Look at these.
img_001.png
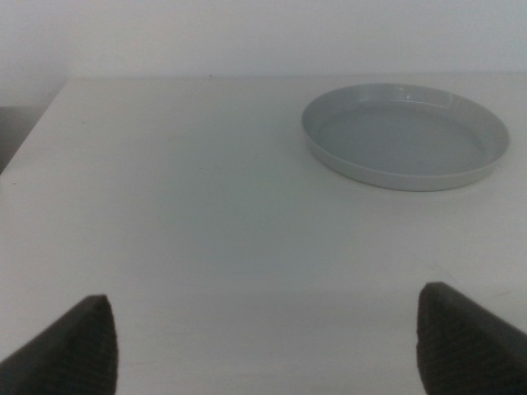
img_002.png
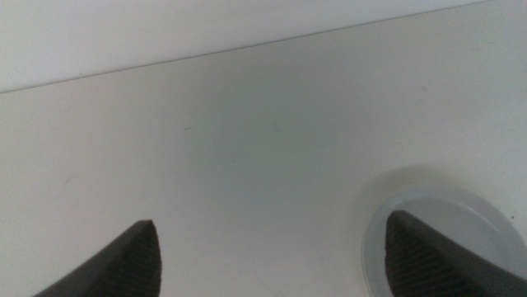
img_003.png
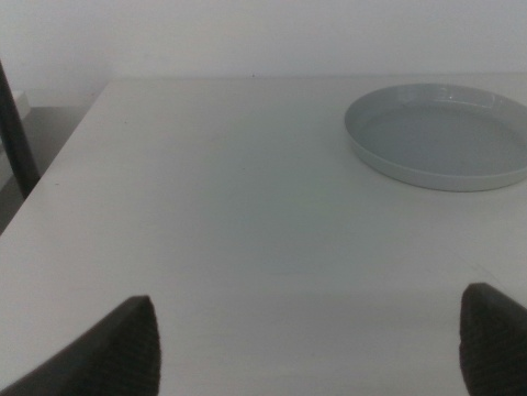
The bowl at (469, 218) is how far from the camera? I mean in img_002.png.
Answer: 17.4 in or so.
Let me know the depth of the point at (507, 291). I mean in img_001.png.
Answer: That's 12.3 in.
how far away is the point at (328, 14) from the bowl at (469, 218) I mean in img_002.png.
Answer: 13.1 in or so.
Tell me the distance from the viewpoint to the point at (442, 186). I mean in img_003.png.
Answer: It's about 15.6 in away.
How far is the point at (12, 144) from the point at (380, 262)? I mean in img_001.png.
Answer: approx 21.7 in
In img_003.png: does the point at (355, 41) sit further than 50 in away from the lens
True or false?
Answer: false
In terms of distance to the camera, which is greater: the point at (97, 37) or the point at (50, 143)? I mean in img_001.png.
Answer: The point at (97, 37) is farther.
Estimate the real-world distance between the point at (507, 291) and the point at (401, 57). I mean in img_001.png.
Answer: Somewhere around 14.8 in.
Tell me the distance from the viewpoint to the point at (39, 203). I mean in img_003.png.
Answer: 16.3 in.
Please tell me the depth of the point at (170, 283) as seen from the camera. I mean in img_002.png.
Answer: The camera is 15.5 in from the point at (170, 283).
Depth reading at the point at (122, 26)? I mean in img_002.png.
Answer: Estimated at 18.3 in.
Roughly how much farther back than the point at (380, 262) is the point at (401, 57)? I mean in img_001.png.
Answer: About 10.8 in further away.
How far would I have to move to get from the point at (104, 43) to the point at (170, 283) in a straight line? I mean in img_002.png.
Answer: About 12.2 in.
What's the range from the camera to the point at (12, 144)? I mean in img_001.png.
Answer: Looks like 26.6 in.
